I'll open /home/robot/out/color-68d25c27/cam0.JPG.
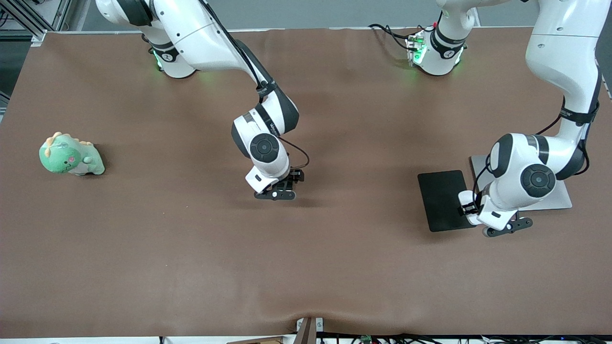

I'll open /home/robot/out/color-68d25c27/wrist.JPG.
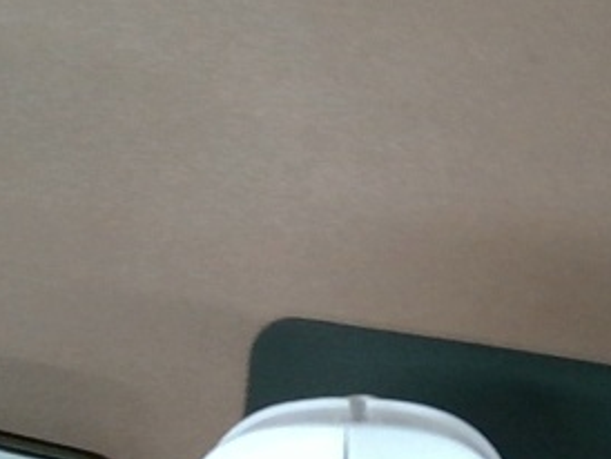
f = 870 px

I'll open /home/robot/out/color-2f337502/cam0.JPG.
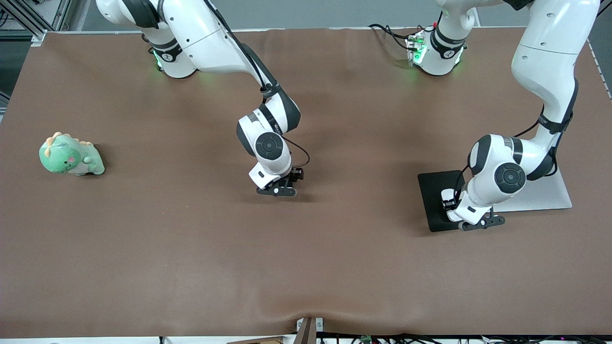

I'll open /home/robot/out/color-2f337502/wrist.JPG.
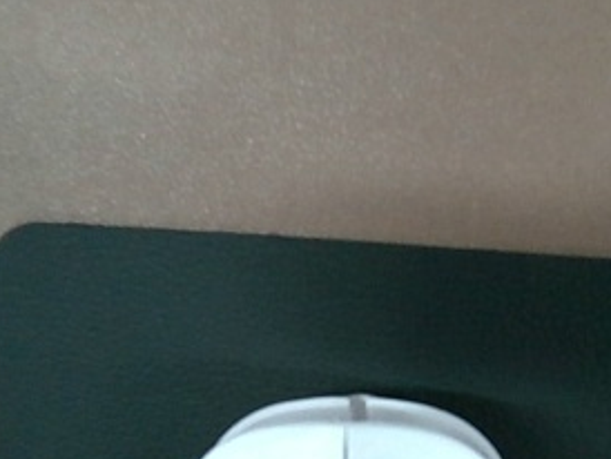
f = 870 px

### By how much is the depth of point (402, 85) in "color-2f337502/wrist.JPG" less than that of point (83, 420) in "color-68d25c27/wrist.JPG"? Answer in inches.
2.8

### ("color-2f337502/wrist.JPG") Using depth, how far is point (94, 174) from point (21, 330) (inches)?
1.3

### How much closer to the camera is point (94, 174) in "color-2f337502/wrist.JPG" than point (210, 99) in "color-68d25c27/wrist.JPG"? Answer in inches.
2.0

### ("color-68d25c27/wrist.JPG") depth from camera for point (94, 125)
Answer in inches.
8.8

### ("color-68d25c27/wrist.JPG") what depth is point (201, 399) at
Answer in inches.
8.6

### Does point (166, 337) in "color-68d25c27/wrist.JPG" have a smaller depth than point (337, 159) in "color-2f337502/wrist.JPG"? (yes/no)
No.

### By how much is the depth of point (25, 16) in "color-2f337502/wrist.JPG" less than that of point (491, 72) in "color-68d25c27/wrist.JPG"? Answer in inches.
1.3

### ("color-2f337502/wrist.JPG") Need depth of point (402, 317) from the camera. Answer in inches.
6.1

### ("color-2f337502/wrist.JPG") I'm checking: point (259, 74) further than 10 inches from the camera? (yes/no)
No.

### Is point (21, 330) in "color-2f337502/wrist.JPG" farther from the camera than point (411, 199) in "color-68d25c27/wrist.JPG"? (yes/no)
No.

